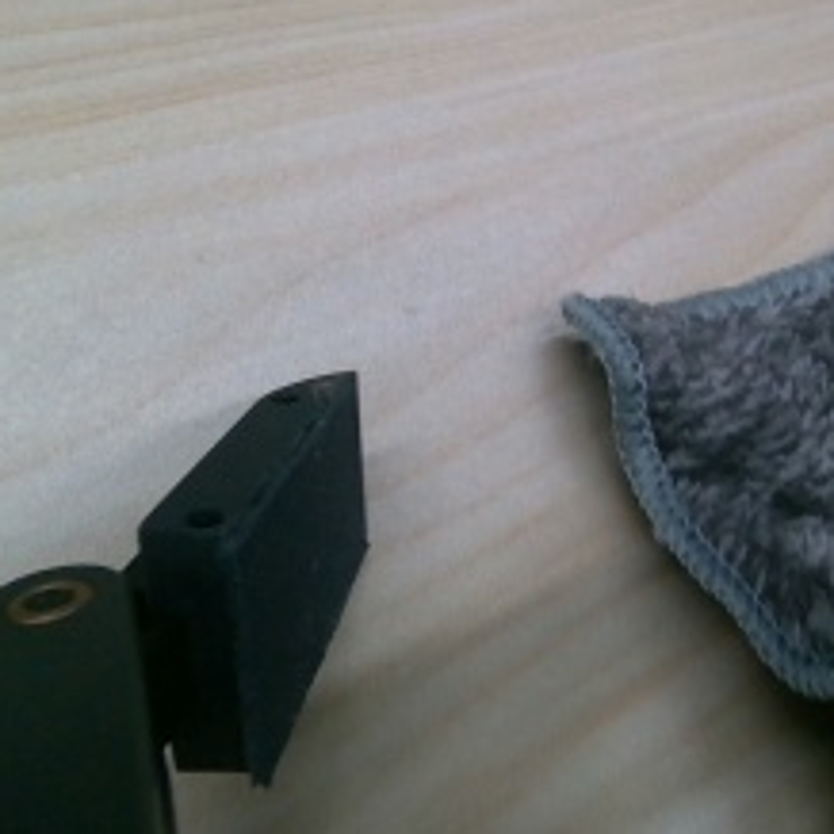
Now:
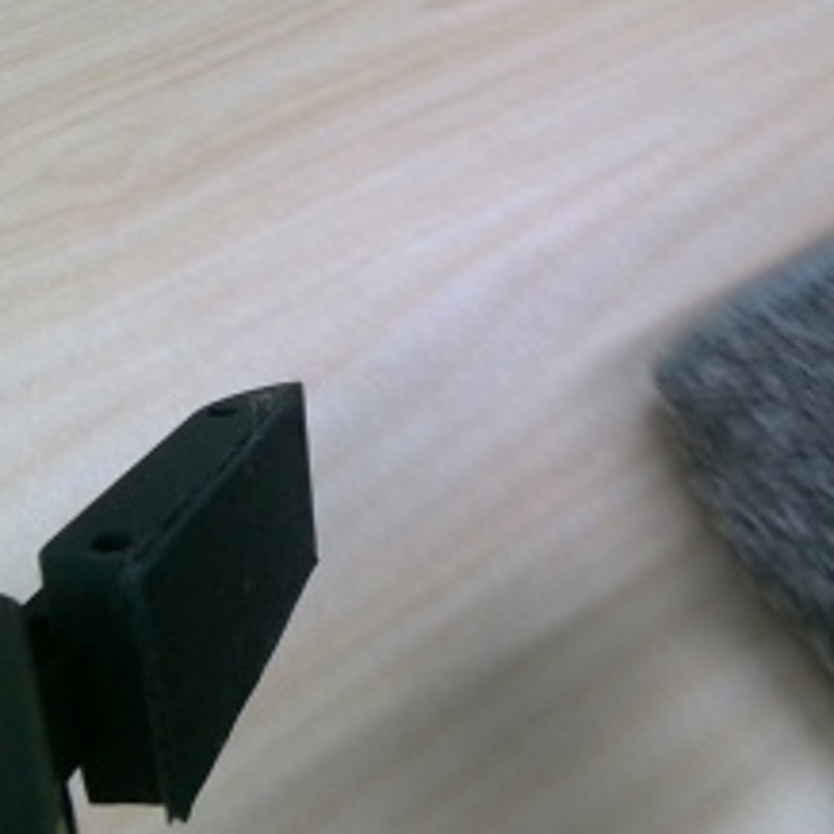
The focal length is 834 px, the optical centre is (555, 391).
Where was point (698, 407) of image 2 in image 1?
moved
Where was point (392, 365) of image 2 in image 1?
[729, 216]
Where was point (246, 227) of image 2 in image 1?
[578, 50]
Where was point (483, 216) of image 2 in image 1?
[804, 94]
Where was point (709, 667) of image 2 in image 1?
out of view
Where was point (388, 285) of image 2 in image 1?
[720, 138]
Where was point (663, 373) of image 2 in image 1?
moved
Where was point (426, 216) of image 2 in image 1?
[751, 81]
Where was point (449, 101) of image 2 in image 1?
out of view
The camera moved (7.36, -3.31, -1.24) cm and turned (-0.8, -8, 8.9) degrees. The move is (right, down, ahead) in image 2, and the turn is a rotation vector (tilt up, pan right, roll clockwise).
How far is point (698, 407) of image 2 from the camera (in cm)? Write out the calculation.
Same point in image 1: it moved, so can't triangulate
Depth: about 14.5 cm
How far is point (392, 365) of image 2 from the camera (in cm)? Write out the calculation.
Same point in image 1: (729, 216)
Lens distortion: small
Without the rotation = (729, 216) rotated by (0.8, 8, -8.9) degrees = (823, 162)
Disparity in x = 823 - 392 = 431 px
Pixels from centre = 823 - 555 = 268 px
Depth = (focal length * move right - pixels from centre * move ahead) / disparity = (834 * 7.36 - 268 * (-1.24)) / 431 = (6138.24 - (-332.32)) / 431 = 6470.56 / 431 = 15.0 cm
